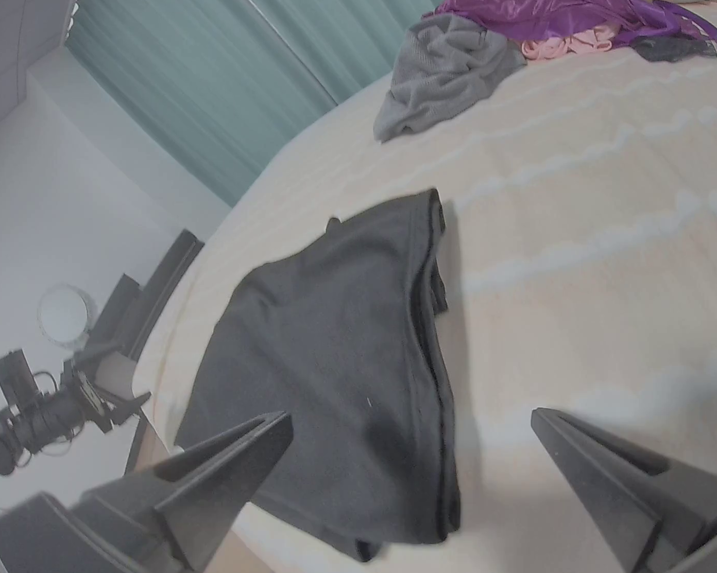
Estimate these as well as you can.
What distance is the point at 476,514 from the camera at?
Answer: 0.076 m or so.
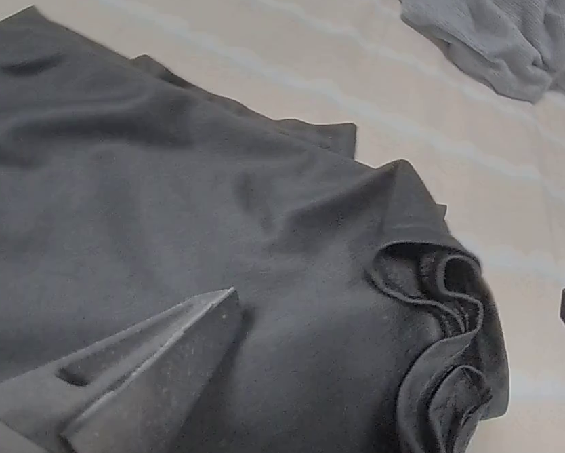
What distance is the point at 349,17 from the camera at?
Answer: 0.262 m or so.
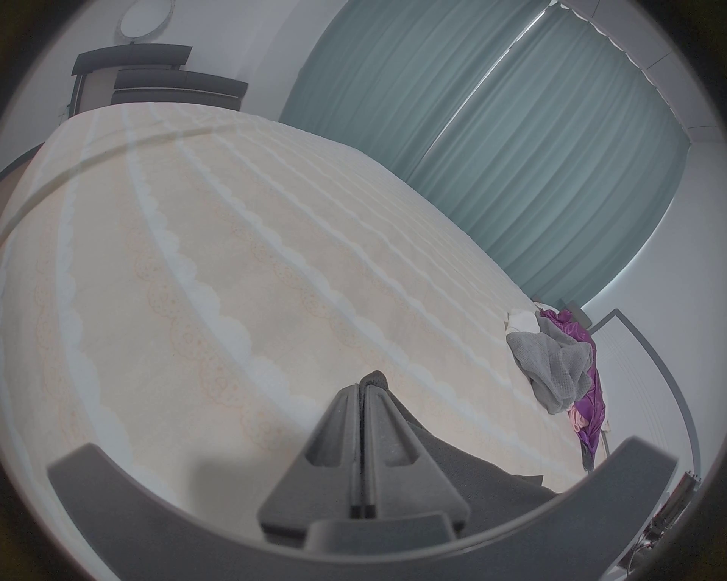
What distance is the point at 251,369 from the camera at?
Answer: 0.085 m or so.
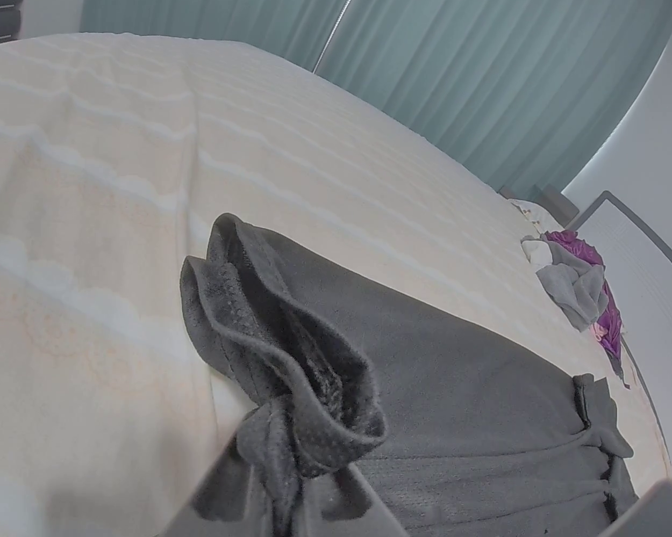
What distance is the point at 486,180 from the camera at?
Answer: 1.622 m or so.
